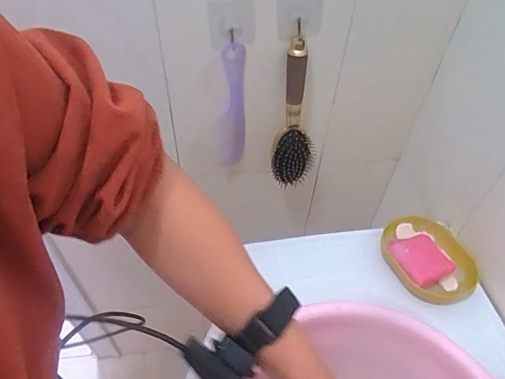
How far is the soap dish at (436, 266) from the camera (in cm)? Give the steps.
Edges: (394, 219), (461, 300)
True span ≈ 14.7 cm
Apparent span = √((461 - 394)² + (300 - 219)²) = 105 px
Focal length ≈ 410 px
Depth = focal length · true span / apparent span = 410 · 14.7 / 105 = 57.4 cm
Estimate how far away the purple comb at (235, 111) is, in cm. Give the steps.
Edges: (233, 41), (232, 166)
True span ≈ 18.7 cm
Apparent span = √((233 - 232)² + (166 - 41)²) = 125 px
Depth = focal length · true span / apparent span = 410 · 18.7 / 125 = 61.3 cm
